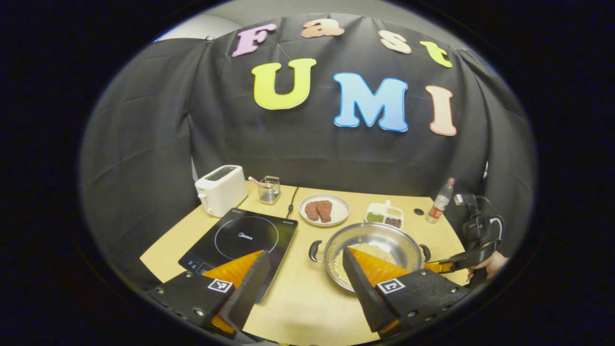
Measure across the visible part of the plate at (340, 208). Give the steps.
Physical size ≈ 21.3 cm
Edges: (299, 210), (350, 210)
Size in the image = 350 − 299 = 51 px
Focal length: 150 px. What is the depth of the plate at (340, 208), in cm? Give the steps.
Depth = focal length × physical size ÷ size in the image = 150 × 21.3 ÷ 51 = 62.6 cm
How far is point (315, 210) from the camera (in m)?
0.613
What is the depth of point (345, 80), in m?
0.596
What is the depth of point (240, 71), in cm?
63.4
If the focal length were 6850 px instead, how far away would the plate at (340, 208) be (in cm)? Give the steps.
Depth = focal length × physical size ÷ size in the image = 6850 × 21.3 ÷ 51 = 2860.9 cm
